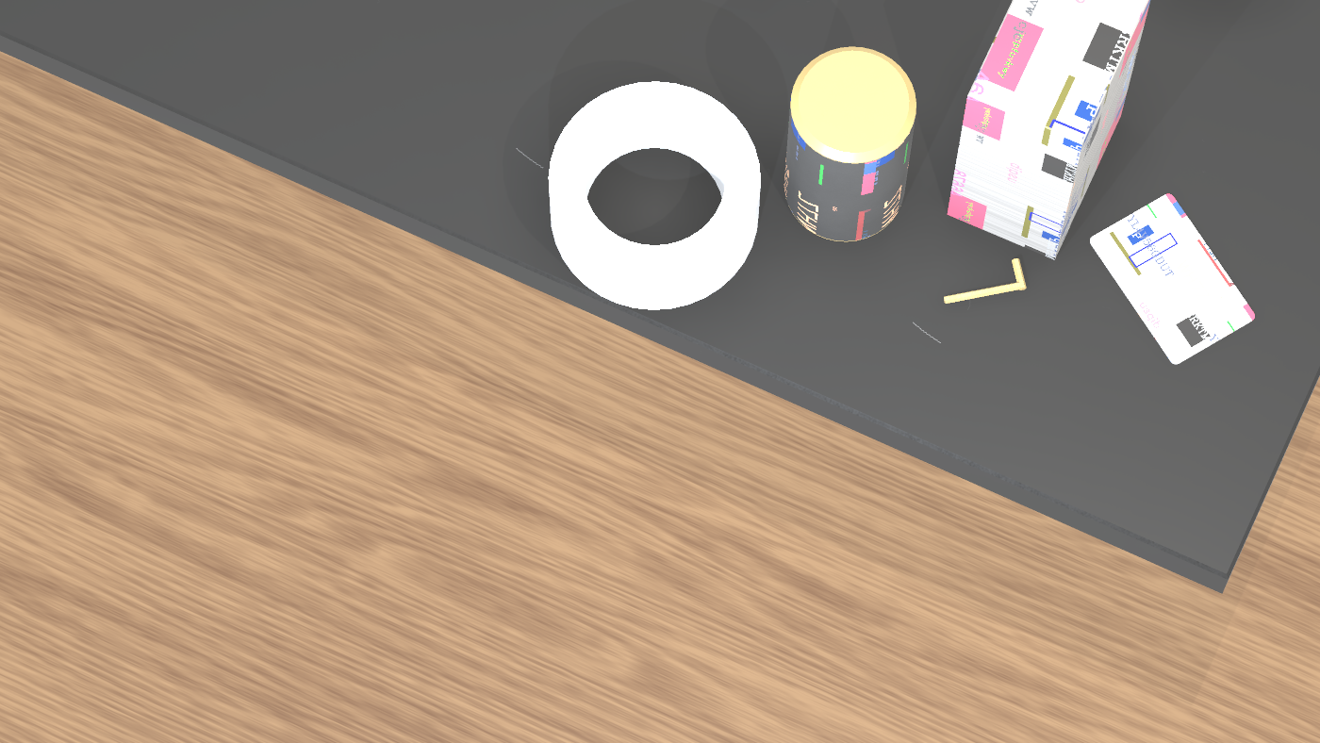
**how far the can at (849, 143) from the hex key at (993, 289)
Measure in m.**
0.15

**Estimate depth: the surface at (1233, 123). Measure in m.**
2.50

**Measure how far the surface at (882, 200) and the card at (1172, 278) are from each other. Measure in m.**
0.17

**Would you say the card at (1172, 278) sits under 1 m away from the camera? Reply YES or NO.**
NO.

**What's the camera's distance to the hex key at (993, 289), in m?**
2.46

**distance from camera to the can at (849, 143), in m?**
2.36

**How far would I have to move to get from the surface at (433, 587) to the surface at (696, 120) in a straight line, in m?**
0.79

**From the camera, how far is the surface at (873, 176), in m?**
2.38

